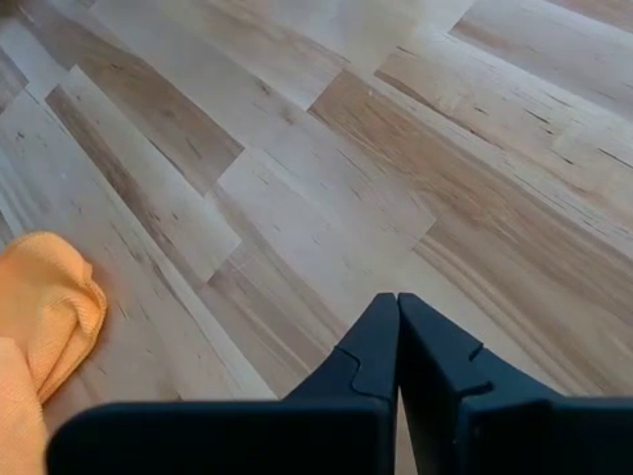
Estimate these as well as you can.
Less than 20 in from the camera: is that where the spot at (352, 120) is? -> Yes
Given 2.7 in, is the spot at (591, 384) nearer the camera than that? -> No
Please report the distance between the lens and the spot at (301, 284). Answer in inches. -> 9.6 in
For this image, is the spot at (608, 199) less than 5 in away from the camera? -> No
